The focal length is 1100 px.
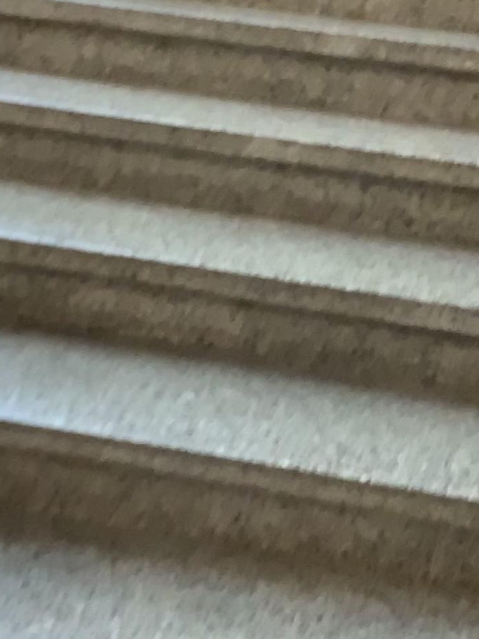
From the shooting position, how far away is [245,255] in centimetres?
181

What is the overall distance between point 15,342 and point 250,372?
1.26 ft

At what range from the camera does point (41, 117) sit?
1988mm

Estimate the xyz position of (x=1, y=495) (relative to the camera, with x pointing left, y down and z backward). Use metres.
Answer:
(0.34, 0.25, -1.56)

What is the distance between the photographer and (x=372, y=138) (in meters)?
1.99

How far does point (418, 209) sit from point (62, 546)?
858mm

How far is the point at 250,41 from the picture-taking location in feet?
7.27

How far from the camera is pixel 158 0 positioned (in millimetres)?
2407

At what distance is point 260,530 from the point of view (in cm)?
153

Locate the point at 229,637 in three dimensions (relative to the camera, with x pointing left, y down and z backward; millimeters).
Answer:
(13, 390, -1398)

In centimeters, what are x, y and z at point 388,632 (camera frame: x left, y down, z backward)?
(-19, 39, -144)

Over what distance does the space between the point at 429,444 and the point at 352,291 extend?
0.87 feet

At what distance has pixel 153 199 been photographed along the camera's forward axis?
2011mm

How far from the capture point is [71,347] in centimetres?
179

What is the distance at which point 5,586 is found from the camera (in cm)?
143
